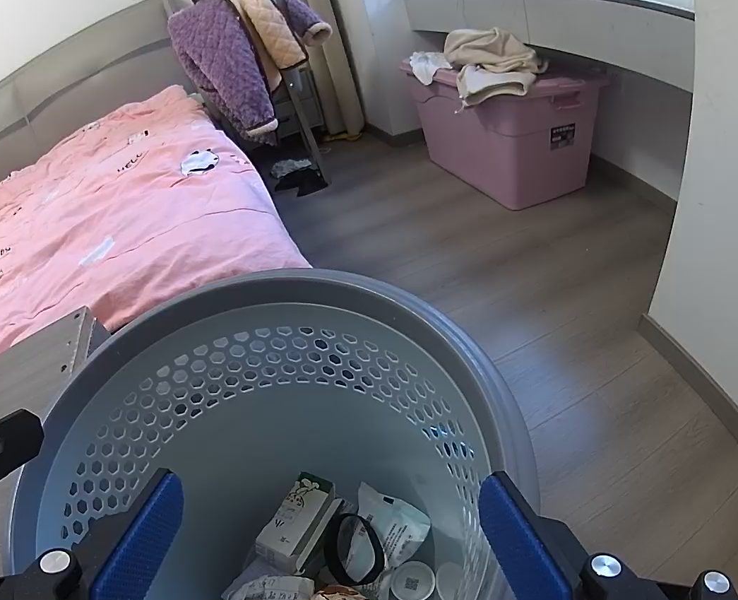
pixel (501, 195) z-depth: 57.0 inches
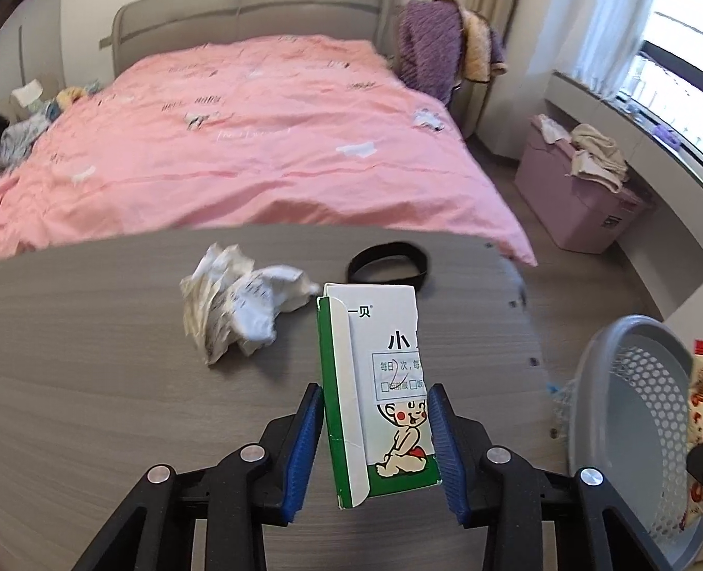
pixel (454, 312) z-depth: 9.0 inches
